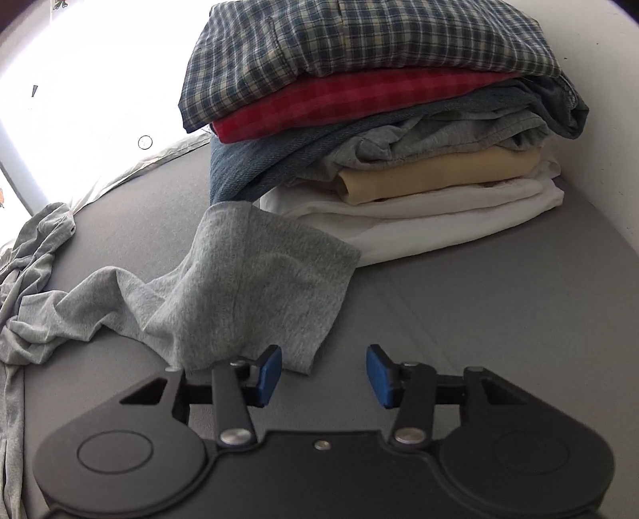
Query: Locate a dark grey bench and estimate the distance from the camera (mm).
Result: (459, 303), 180 millimetres
